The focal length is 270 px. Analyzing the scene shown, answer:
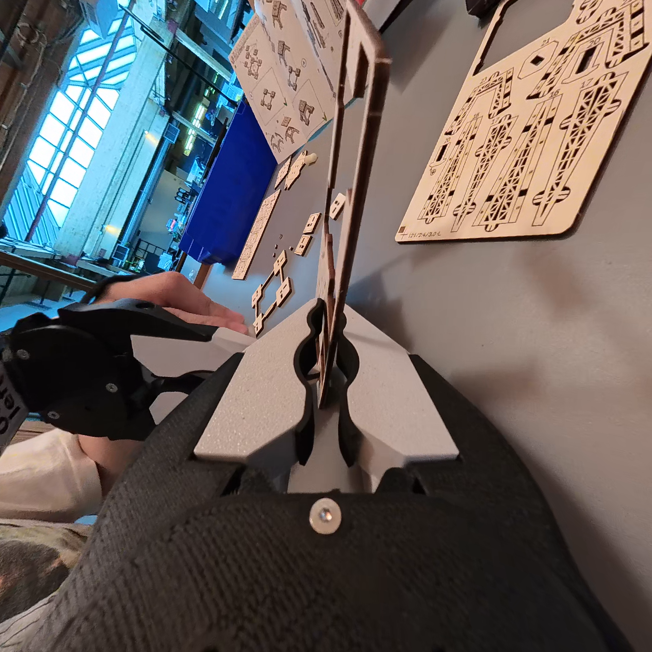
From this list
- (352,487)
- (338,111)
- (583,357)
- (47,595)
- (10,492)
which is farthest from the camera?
(10,492)

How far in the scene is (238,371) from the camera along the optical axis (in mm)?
87

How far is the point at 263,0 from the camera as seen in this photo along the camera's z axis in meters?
0.337

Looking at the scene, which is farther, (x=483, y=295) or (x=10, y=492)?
(x=10, y=492)

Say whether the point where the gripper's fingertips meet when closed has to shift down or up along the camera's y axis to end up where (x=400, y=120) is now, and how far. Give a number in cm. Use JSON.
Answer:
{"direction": "up", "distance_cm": 15.2}

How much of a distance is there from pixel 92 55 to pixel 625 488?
703.7 cm

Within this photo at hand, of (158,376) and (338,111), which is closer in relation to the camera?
(338,111)

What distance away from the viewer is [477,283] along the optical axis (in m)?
0.120

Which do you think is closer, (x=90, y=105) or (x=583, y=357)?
(x=583, y=357)

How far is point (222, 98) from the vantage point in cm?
496.0

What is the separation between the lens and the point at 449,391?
0.081 meters

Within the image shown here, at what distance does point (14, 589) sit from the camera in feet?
0.691

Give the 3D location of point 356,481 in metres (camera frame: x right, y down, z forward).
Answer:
(0.015, 0.077, 0.135)

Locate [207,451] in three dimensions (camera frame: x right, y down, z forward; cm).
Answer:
(-2.8, 2.9, 6.4)

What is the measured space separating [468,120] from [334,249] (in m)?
0.122

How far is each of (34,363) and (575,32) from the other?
0.303m

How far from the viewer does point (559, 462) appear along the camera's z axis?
0.263ft

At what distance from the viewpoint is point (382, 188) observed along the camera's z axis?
8.26 inches

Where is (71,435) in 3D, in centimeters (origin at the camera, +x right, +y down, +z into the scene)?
(-29.1, 12.5, 31.3)

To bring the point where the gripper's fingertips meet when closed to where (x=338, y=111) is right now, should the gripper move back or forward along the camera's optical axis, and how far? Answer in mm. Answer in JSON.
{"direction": "back", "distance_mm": 40}

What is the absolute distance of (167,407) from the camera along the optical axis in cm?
16.3

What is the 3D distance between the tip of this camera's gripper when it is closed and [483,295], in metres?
0.076

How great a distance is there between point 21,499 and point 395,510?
1.438ft

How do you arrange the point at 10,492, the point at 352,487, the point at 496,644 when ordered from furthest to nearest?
the point at 10,492, the point at 352,487, the point at 496,644

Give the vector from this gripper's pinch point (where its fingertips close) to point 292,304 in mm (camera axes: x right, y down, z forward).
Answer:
(-33, -7, 118)

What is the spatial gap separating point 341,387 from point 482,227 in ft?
0.369

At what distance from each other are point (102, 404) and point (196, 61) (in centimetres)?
691.0
